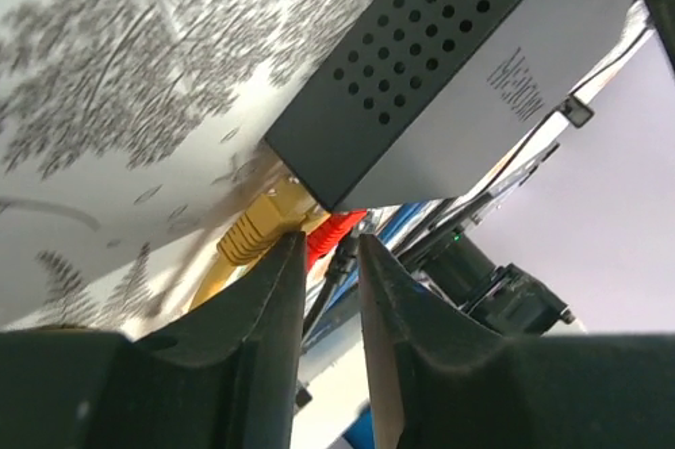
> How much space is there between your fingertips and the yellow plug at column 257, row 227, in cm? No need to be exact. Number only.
2
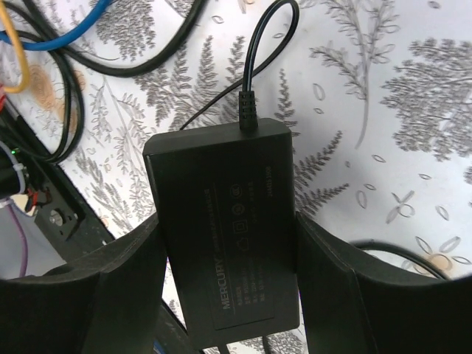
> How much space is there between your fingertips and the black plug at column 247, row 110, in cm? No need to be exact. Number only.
6
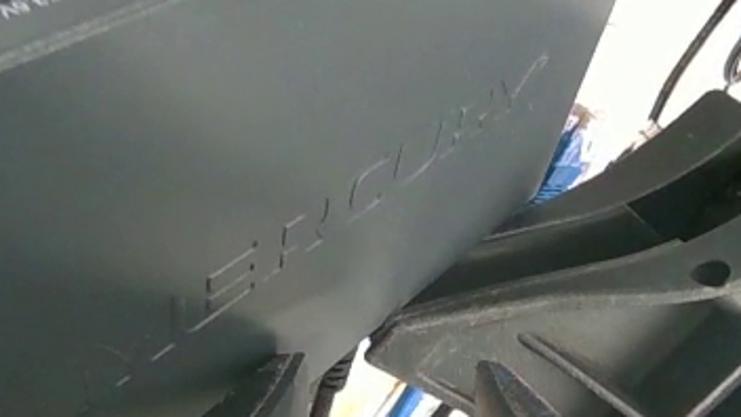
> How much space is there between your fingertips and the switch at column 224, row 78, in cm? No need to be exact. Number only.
7
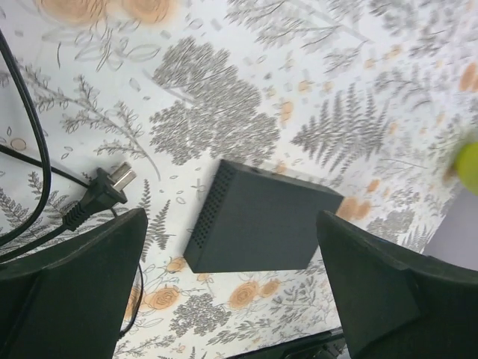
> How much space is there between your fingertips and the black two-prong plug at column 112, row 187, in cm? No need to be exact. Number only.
9
